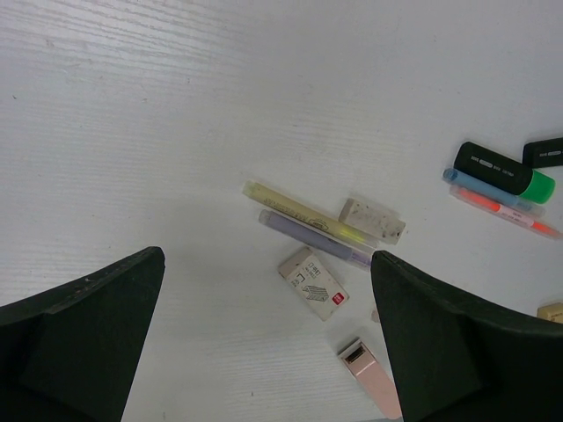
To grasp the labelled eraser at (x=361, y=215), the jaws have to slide right.
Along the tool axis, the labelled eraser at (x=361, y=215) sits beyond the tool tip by 8.9 cm.
